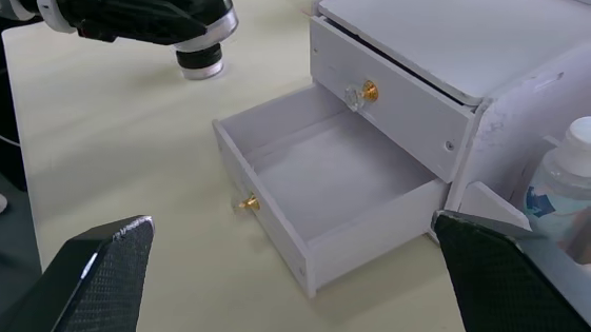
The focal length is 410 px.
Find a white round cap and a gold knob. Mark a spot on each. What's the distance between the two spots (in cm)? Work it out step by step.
White round cap: at (573, 155), depth: about 19.6 cm
Gold knob: at (370, 92), depth: about 27.0 cm
Difference across the image: about 9.2 cm
Depth difference = 27.0 - 19.6 = 7.4 cm
Total distance = sqrt(difference across the image^2 + depth difference^2) = sqrt(9.2^2 + 7.4^2) = 11.8 cm
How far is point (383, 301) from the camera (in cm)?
25.9
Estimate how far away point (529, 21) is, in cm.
24.6
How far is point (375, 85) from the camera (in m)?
0.265
